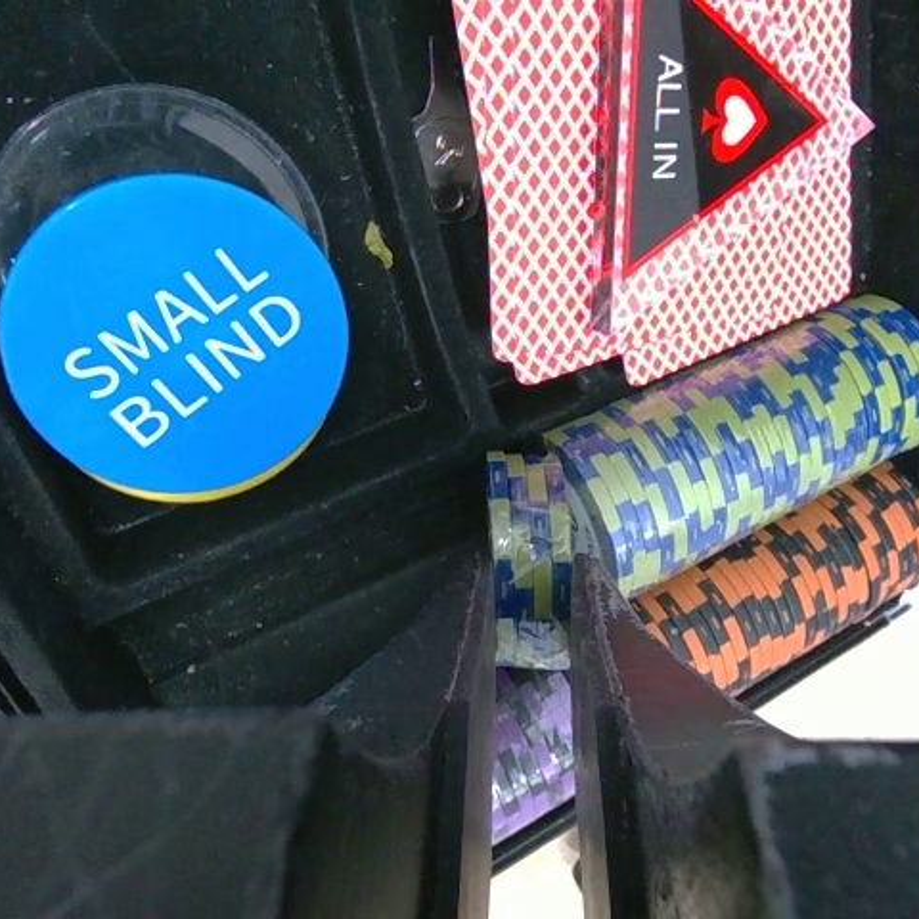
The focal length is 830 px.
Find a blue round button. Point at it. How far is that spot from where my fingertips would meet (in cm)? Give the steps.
Where the fingertips would meet: at (531, 618), depth: about 14.8 cm
Blue round button: at (173, 305), depth: about 12.3 cm
Ahead = object depth - fingertip depth = 12.3 - 14.8 = -2.5 cm
Right of the fingertips: about -5.3 cm
Down from the fingertips: about -5.1 cm
Total distance = sqrt(ahead^2 + right^2 + down^2) = sqrt((-2.5)^2 + (-5.3)^2 + (-5.1)^2) = 7.8 cm
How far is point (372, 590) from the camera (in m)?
0.18
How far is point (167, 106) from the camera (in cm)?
11.9
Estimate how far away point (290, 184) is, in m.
0.13
